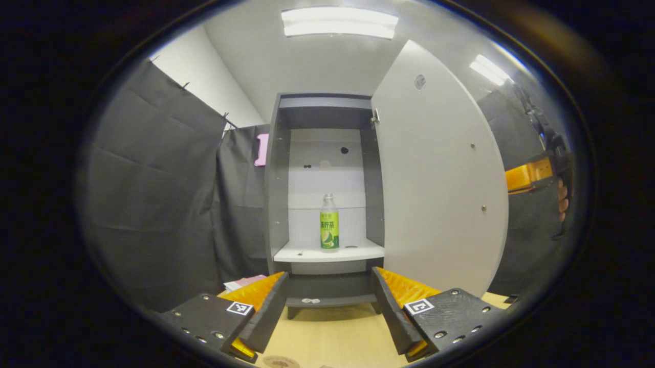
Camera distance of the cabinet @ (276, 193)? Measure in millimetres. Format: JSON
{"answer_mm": 561}
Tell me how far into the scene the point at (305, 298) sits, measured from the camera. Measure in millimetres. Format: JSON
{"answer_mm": 453}
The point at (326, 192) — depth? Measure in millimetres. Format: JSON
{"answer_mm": 790}
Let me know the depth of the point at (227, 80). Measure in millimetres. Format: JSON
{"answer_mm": 1606}
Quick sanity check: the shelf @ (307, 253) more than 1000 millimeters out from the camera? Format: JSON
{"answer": false}
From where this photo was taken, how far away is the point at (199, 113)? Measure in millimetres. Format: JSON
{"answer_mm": 892}
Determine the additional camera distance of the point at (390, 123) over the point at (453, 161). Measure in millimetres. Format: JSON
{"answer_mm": 229}
